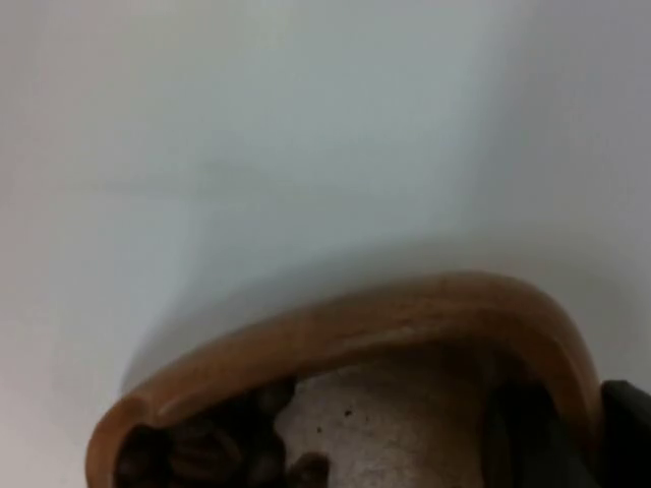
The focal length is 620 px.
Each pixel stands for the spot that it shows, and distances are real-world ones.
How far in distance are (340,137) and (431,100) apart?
20mm

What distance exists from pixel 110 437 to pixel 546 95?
108 mm

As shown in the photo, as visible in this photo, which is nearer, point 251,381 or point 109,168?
point 251,381

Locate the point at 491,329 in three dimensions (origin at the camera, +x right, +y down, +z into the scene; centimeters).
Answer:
(2.8, 1.1, 10.4)

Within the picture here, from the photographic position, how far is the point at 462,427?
4.95 inches

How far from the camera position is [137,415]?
116 millimetres

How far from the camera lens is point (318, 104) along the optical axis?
0.127 meters

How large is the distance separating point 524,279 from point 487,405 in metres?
0.027

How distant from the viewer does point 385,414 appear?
0.415 feet

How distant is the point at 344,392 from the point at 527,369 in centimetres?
3.7

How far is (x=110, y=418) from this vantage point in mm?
120

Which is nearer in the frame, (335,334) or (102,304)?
(335,334)

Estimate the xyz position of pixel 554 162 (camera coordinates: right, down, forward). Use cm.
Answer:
(4.6, -2.0, 12.5)

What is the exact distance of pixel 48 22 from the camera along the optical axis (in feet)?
0.427

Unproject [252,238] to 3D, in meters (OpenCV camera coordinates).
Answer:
(-0.015, -0.005, 0.131)

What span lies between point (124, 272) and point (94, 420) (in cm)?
3.4

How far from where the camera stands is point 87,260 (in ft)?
0.442

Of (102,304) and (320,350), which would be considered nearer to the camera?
(320,350)

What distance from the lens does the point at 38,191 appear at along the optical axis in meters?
0.134

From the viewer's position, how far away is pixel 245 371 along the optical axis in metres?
0.111

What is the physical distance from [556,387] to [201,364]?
62 millimetres
